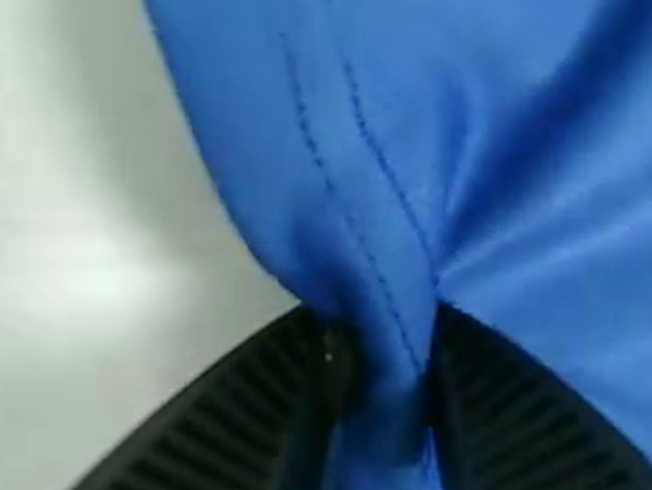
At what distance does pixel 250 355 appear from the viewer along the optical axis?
0.113m

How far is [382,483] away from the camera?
13.4 centimetres

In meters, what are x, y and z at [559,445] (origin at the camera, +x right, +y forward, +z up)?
(0.025, 0.093, -0.022)

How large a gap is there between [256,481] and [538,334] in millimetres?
66

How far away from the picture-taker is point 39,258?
15.1 cm

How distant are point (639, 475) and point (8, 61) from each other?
10.5 cm

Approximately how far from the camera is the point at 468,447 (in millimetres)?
95

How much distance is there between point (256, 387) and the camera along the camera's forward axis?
107 mm

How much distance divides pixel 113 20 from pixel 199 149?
2.3cm

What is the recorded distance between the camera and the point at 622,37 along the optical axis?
0.122 metres

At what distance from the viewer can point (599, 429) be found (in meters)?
0.094

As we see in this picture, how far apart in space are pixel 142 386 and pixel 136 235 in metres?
0.031

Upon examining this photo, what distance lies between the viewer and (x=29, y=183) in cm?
14.4

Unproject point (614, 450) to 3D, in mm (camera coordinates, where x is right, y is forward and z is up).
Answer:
(31, 91, -22)

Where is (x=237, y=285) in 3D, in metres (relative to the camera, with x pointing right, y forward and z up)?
(-0.015, 0.150, -0.007)

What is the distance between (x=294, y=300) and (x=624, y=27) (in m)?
0.070

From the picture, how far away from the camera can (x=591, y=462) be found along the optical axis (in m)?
0.090
